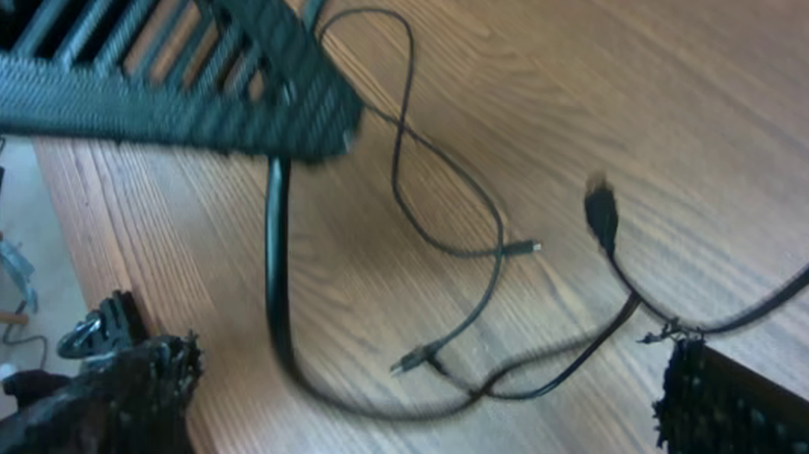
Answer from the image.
Operator: Sideways, where's the small plug at (599, 199) compared to the fingertips?
Robot: 0.14 m right.
Operator: tcp to the small plug at (599, 199) along the approach axis, how far
Robot: Roughly 0.30 m.
